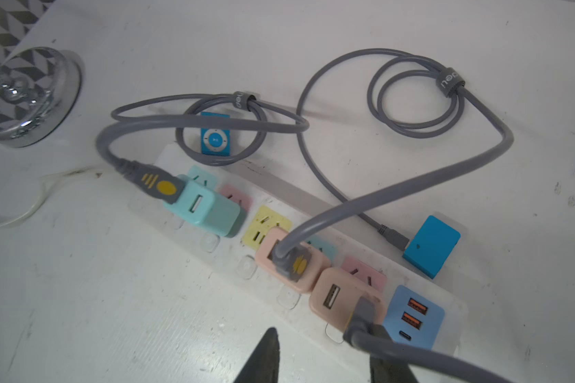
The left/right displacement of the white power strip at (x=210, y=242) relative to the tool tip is 9 cm left.
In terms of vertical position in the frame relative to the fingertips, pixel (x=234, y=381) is further down.
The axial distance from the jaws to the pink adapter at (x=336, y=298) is 3 cm.
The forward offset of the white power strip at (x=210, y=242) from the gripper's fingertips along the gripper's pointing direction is 10 cm.
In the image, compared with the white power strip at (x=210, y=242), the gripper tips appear lower.
